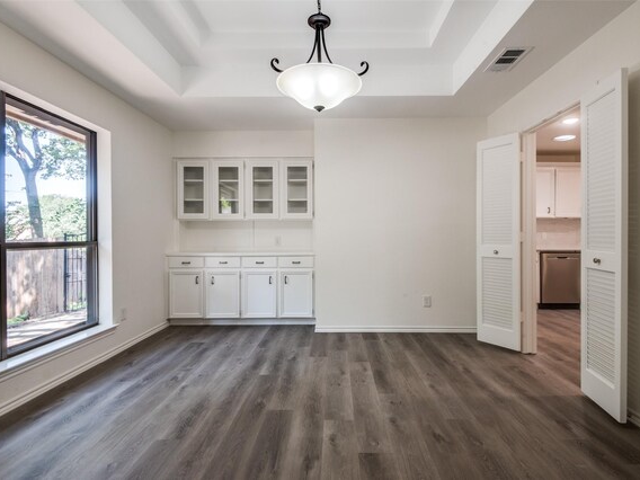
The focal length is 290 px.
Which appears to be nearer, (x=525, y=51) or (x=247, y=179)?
(x=525, y=51)

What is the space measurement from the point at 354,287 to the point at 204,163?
2647mm

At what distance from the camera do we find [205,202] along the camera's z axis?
4.11 meters

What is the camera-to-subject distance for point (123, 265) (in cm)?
316

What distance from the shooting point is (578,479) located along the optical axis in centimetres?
136

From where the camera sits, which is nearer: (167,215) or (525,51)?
(525,51)

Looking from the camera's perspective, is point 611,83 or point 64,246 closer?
point 611,83

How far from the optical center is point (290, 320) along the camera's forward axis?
3.91 metres

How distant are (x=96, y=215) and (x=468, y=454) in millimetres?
3590

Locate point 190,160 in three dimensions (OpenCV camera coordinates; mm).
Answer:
(-1773, -1098, 4146)

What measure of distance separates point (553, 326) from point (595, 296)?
2.22 metres

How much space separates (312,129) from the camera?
3.98m

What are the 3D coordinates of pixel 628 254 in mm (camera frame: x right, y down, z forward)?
(1957, 90, 1788)

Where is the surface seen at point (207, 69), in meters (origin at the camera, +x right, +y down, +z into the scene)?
(-1.14, -1.74, 3.05)

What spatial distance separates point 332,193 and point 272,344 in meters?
1.88

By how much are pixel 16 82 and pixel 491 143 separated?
4.03 metres

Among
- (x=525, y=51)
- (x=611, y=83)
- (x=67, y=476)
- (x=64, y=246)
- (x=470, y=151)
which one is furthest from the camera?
(x=470, y=151)

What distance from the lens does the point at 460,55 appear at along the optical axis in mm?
2795

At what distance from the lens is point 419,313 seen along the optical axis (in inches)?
140

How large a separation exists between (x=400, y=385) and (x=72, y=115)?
11.5ft

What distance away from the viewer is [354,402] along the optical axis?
2.05 m

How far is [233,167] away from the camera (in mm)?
4130

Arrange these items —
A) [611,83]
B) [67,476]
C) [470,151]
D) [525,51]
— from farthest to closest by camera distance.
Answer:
1. [470,151]
2. [525,51]
3. [611,83]
4. [67,476]
